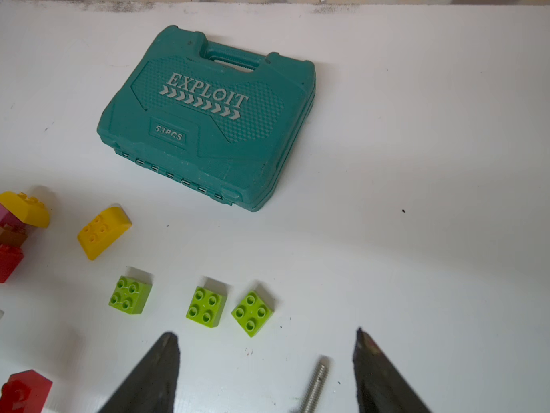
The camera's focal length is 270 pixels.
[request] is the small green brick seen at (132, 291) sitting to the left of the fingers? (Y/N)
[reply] Y
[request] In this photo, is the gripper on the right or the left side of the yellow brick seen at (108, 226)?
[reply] right
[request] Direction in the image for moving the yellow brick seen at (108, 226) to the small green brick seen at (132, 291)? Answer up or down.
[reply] down
